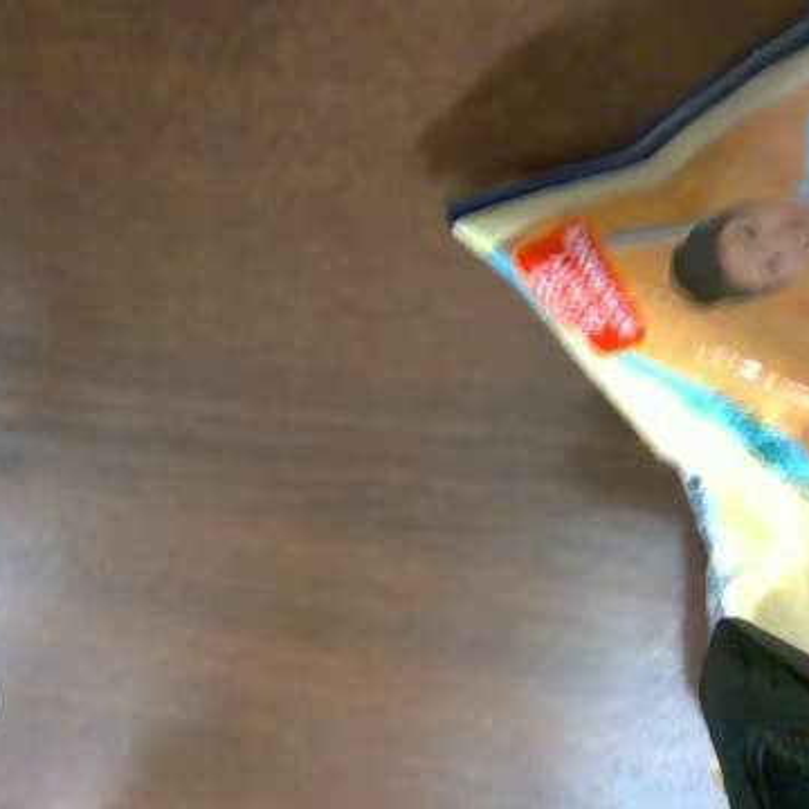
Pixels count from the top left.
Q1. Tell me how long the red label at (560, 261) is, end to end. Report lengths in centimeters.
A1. 2.6 cm

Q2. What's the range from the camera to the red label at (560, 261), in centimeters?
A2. 14.4 cm

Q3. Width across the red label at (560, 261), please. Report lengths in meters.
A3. 0.015 m

